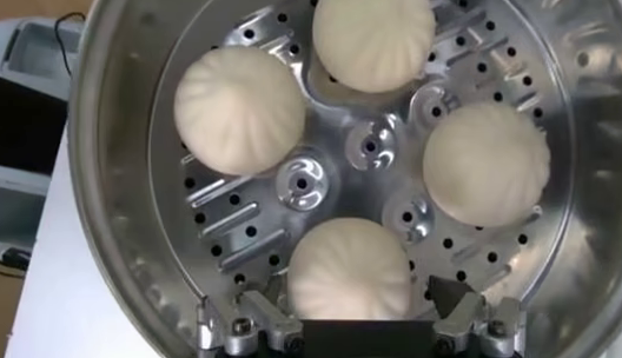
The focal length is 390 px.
the steamer at (133, 257) observed depth = 19.5cm
the surface at (229, 18) depth value = 26.3cm
depth at the surface at (132, 88) = 22.6cm
